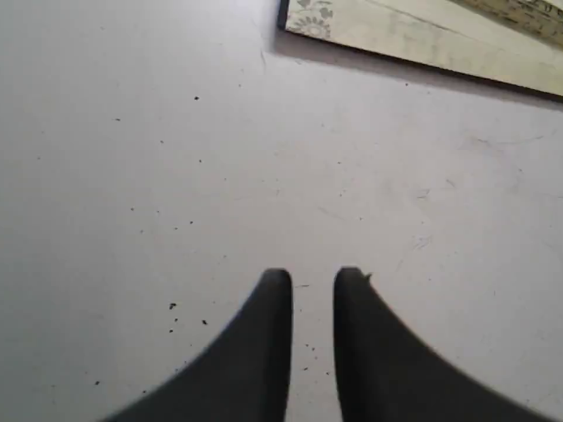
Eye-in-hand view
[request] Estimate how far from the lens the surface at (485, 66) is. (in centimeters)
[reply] 25.9 cm.
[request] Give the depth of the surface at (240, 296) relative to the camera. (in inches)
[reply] 9.3 in.
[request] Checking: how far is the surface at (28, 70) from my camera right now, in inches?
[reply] 8.9 in.
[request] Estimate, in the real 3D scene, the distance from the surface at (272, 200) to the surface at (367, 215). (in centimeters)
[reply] 4.6 cm.
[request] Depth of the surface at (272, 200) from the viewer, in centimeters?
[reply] 24.2 cm.
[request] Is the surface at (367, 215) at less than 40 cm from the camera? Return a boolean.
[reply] True
